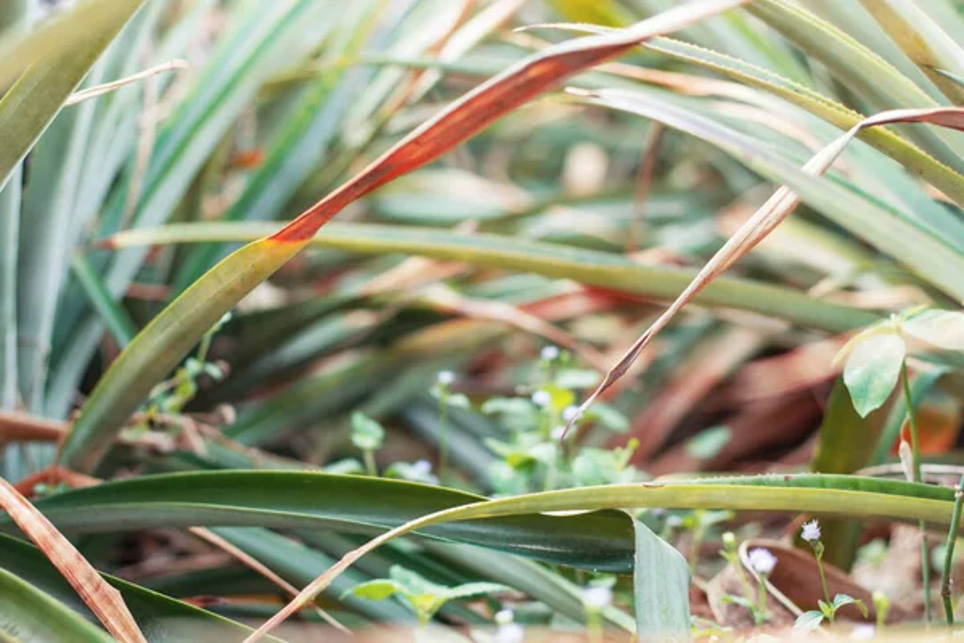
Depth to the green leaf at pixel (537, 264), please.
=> 92.9 cm
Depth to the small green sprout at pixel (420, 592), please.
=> 71.5 cm
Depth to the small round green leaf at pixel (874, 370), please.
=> 67.0 cm
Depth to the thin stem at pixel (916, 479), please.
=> 73.9 cm
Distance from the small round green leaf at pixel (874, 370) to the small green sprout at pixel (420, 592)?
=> 23.2 cm
